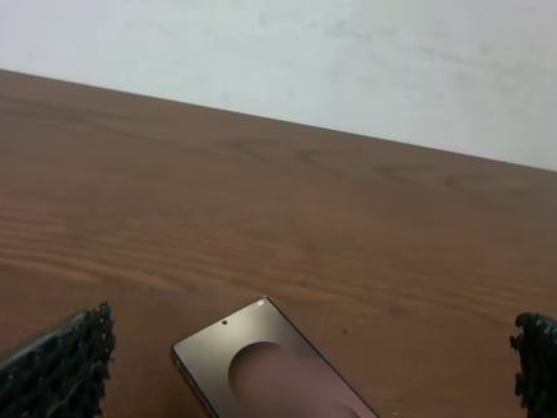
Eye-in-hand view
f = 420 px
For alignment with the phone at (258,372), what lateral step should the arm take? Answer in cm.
left by 4.1 centimeters
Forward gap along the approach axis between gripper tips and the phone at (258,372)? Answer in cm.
around 10.8 centimeters
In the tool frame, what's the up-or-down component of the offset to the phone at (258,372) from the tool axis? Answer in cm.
down by 14.2 centimeters
